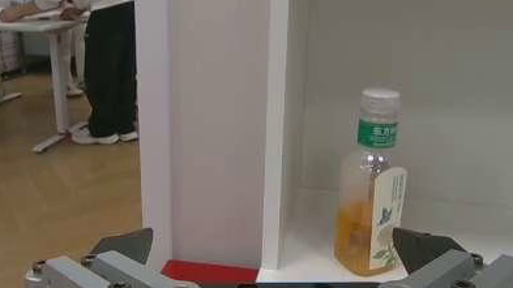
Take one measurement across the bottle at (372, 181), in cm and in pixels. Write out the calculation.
Real span ≈ 6.7 cm
Opposite edges: (341, 179), (405, 185)
Apparent span = √((405 - 341)² + (185 - 179)²) = 64 px
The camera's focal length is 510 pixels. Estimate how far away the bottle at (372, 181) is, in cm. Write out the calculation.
Distance from the camera = focal length · real span / apparent span = 510 · 6.7 / 64 = 53.4 cm
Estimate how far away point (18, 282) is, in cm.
178.5
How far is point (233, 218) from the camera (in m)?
0.85
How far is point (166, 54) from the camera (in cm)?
78.0
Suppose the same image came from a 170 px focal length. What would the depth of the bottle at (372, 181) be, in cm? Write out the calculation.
Distance from the camera = focal length · real span / apparent span = 170 · 6.7 / 64 = 17.8 cm
